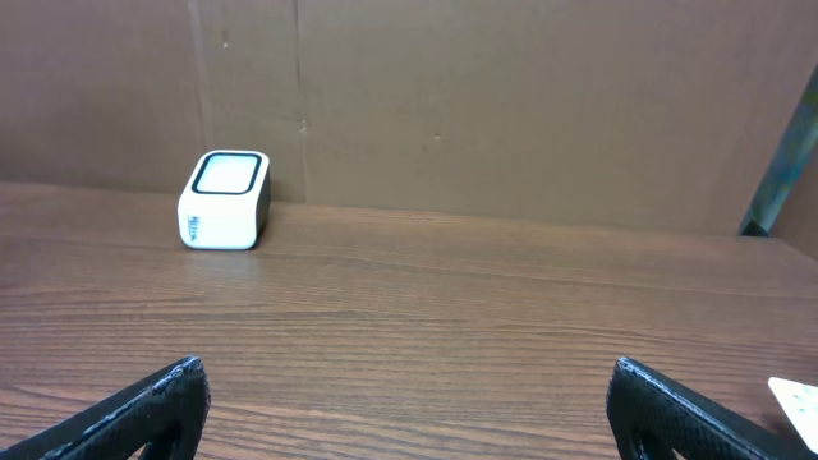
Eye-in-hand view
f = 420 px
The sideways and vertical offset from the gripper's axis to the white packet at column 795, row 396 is 28.0 cm to the right and 16.3 cm down.
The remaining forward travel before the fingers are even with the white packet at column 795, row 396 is 15.0 cm.
